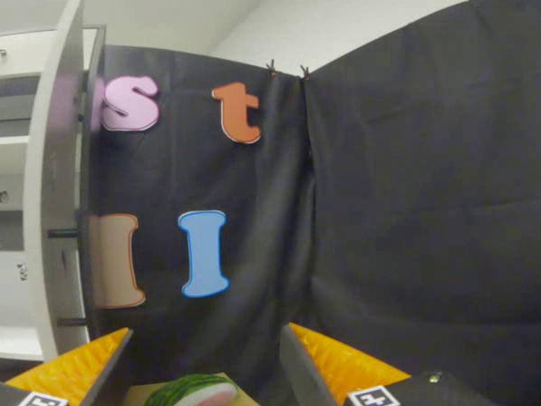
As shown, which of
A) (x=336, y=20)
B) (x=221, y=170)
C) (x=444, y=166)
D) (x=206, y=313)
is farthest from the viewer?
(x=336, y=20)

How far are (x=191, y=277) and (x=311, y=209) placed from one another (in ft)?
1.75

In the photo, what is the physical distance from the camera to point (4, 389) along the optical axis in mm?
44

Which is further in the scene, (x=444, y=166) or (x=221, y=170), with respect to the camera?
(x=221, y=170)

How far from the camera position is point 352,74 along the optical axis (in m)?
1.03

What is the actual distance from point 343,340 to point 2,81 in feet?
4.25

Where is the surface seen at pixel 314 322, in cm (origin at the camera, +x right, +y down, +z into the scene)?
(19.2, 51.1, 102.7)

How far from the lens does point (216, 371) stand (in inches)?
32.90

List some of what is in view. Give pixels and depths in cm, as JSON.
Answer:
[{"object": "watermelon slice", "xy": [186, 401], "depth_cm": 56.4}]

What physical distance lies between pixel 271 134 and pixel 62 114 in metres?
0.87

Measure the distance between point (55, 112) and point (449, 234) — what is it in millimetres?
909

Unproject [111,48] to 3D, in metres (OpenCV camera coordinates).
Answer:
(-0.531, -0.653, 0.796)

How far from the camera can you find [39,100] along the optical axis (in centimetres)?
18.5

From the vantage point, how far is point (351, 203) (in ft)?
3.30

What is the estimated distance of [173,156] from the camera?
84.5 centimetres

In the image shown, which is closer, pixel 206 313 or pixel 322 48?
pixel 206 313

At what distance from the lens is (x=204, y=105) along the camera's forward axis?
937mm

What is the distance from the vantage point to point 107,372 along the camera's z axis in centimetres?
8.6
